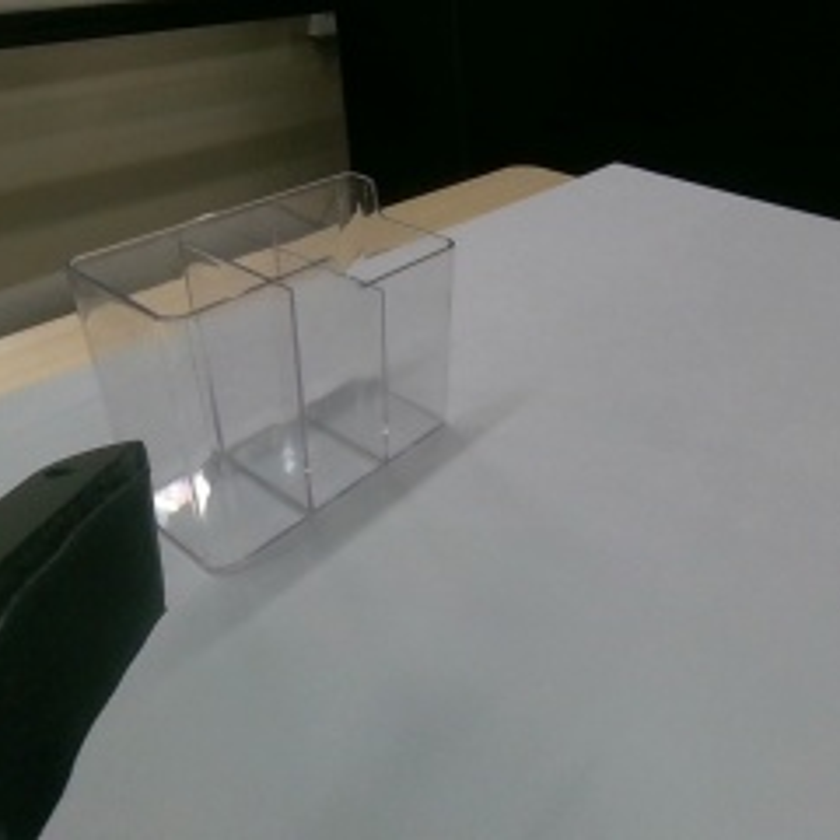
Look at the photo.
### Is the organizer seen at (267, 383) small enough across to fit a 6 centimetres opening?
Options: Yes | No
No

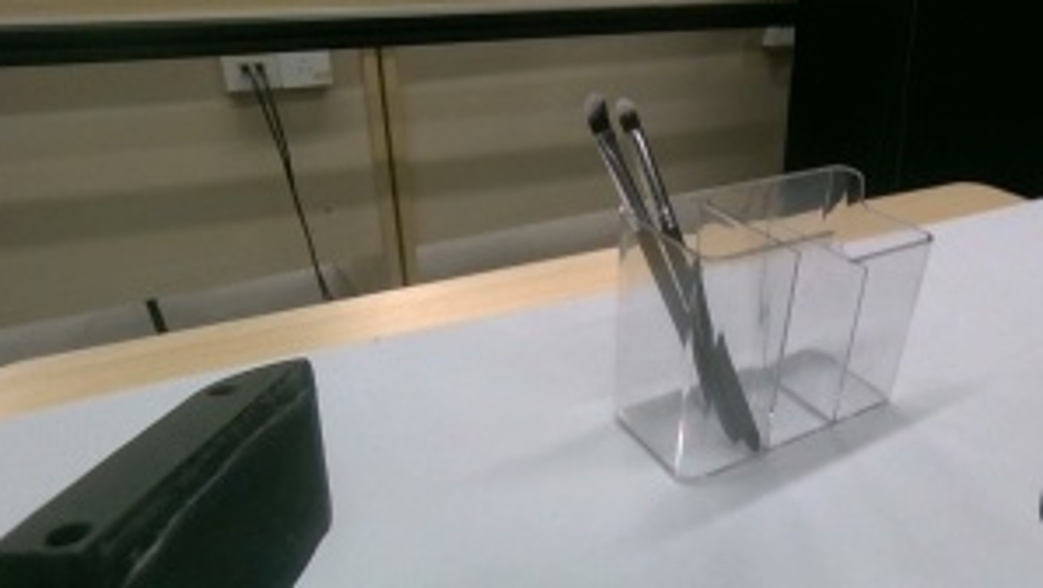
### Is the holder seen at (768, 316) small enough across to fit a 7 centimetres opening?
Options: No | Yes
No

